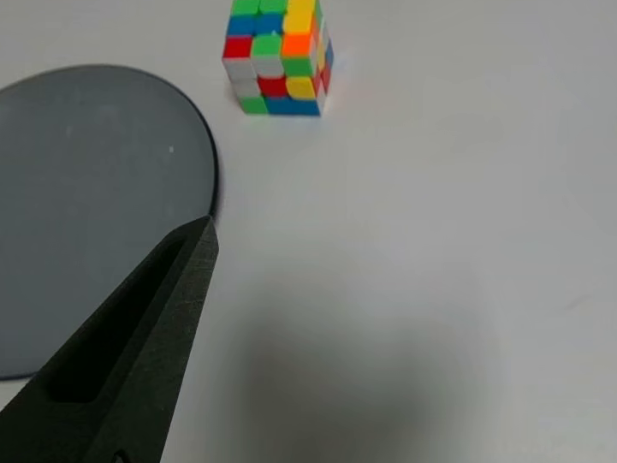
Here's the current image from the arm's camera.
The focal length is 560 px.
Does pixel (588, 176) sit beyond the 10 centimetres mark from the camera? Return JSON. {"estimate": true}
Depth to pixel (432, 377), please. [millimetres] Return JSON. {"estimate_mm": 293}
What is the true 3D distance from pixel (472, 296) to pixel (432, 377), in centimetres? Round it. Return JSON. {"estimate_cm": 5}
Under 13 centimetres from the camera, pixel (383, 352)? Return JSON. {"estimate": false}
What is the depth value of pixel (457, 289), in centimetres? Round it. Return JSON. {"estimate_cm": 31}
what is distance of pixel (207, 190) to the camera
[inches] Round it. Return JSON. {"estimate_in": 14}
